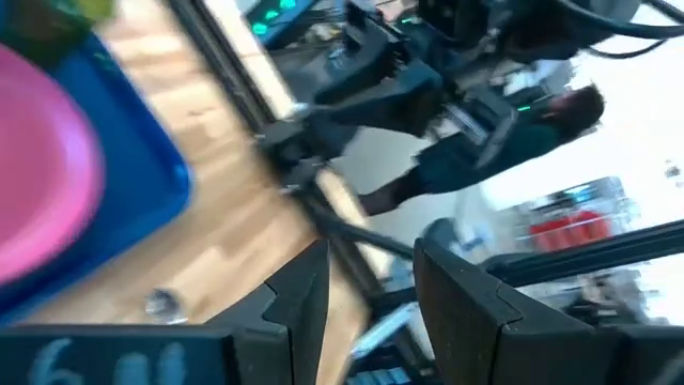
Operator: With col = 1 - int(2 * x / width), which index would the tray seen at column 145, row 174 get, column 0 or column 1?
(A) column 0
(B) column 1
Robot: (B)
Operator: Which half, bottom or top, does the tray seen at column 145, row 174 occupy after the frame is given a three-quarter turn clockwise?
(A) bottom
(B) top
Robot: (A)
